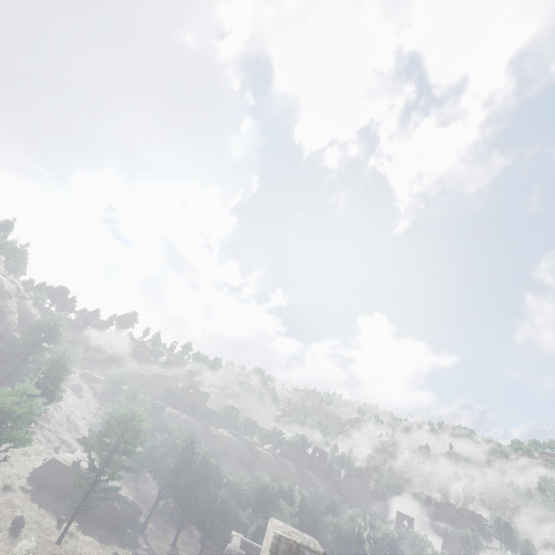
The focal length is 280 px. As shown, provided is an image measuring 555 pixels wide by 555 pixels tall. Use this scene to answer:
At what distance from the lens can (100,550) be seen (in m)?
25.8

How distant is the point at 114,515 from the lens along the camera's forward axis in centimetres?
3062

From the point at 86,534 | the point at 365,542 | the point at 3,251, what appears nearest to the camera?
the point at 86,534

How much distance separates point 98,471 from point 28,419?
879 centimetres

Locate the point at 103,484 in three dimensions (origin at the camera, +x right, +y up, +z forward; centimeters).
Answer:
(-1980, -2355, 3159)

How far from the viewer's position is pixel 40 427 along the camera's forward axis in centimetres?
3903

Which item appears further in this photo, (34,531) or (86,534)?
(86,534)

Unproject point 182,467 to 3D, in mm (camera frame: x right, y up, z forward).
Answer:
(-13185, -26430, 38531)

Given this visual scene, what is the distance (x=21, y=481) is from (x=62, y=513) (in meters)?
5.02

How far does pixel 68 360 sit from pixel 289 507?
111ft

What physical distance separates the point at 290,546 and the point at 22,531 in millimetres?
28891

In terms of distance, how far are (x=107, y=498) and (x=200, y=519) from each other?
616 inches

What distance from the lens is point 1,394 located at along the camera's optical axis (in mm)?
19469

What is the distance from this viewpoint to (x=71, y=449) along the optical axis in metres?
41.2

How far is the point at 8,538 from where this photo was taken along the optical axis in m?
20.4

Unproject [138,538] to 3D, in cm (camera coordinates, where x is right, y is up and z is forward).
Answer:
(-1588, -2983, 3166)

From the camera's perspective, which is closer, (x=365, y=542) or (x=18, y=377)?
(x=18, y=377)

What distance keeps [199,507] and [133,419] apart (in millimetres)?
17710

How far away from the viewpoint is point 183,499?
36.9 metres

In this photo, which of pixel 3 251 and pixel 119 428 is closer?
pixel 119 428

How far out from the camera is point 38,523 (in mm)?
23469

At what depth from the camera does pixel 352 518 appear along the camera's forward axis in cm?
4959

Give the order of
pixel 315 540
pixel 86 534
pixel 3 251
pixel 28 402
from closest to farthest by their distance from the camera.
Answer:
pixel 315 540 → pixel 28 402 → pixel 86 534 → pixel 3 251
